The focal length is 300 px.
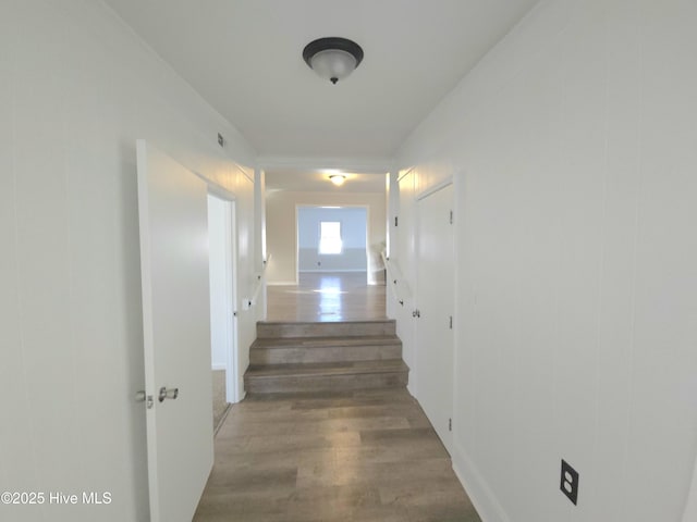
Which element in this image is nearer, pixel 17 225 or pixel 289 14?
pixel 17 225

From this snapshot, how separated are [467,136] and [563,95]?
0.78m

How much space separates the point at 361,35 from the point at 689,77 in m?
1.22

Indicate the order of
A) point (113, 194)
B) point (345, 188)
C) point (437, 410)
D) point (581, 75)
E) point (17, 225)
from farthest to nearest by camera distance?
point (345, 188) → point (437, 410) → point (113, 194) → point (581, 75) → point (17, 225)

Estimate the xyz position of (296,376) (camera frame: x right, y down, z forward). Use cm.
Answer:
(-55, 123, 319)

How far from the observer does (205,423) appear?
195 cm

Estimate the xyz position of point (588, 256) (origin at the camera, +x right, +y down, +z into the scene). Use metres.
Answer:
(0.81, -0.02, 1.01)

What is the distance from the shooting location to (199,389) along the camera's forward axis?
6.15ft

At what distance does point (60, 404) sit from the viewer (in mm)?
977

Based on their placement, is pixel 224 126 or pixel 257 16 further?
pixel 224 126

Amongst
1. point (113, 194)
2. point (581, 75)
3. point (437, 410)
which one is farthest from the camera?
point (437, 410)

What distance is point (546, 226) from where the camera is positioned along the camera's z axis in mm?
1220

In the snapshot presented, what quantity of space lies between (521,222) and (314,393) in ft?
8.72

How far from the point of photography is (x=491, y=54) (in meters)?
1.57

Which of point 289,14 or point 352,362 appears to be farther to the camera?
point 352,362

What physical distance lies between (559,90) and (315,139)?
7.58 ft

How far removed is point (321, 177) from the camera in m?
5.39

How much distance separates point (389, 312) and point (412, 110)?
248 cm

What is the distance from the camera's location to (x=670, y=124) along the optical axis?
766mm

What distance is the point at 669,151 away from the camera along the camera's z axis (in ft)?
2.52

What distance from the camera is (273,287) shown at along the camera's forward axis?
725cm

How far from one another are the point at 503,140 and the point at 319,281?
24.9ft

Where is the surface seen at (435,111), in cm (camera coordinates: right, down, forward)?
(67, -116, 234)
